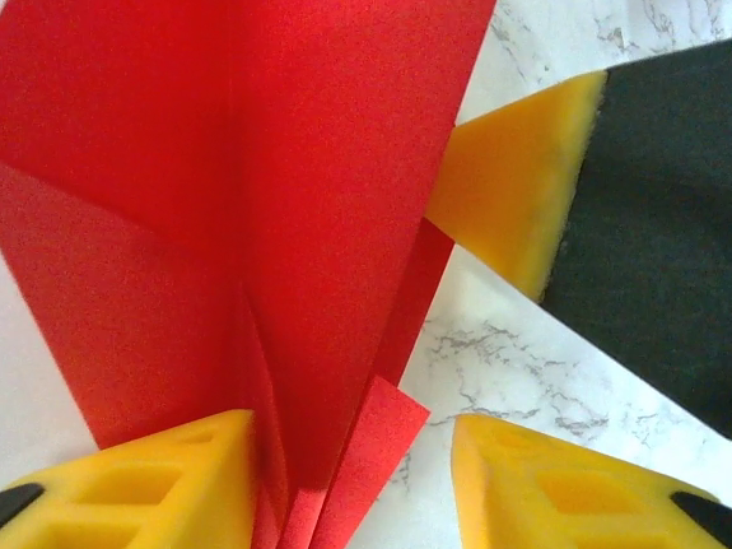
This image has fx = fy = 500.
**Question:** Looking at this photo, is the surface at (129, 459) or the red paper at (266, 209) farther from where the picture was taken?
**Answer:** The red paper at (266, 209).

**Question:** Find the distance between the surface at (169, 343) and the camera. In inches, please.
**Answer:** Approximately 3.8 inches.

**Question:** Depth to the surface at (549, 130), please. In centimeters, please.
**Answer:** Approximately 7.5 centimeters.

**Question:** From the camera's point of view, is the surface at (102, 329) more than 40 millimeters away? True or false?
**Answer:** True.

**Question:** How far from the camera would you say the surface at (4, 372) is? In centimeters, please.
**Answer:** Approximately 8.3 centimeters.

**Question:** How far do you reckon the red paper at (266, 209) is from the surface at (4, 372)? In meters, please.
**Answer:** Approximately 0.053 meters.

